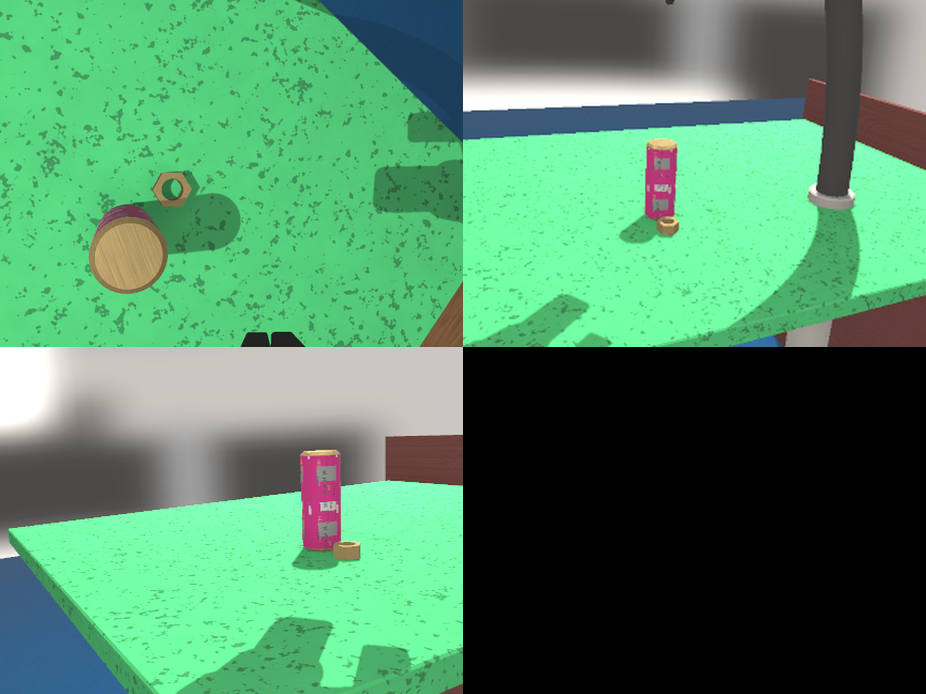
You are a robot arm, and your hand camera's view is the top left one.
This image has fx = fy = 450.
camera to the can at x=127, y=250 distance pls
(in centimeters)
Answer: I'd say 30.4 cm.
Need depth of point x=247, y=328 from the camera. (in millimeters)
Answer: Somewhere near 463 mm.
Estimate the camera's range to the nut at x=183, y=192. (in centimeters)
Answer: Its depth is about 43.0 cm.
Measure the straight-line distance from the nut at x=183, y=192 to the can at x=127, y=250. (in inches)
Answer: They're about 5.2 in apart.
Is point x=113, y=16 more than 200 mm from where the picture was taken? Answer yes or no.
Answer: Yes.
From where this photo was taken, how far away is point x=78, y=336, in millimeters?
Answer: It's roughly 423 mm from the lens.
